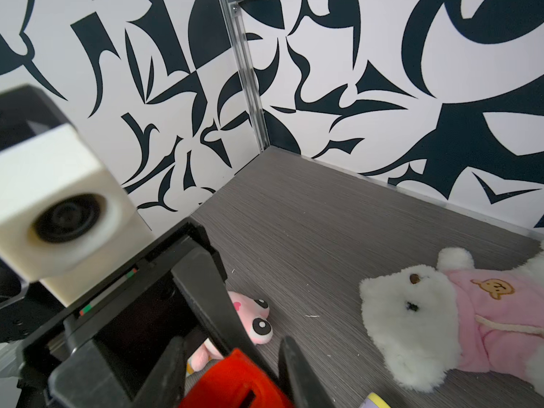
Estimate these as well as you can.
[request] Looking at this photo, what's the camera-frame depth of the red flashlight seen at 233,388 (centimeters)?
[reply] 6.7 cm
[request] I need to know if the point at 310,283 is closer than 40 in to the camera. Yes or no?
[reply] Yes
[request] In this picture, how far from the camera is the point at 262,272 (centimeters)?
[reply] 51.8 cm
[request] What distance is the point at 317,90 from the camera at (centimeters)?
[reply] 61.4 cm
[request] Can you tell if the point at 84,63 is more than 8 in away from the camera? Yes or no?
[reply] Yes
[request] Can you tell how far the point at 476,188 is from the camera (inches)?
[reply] 20.2 in
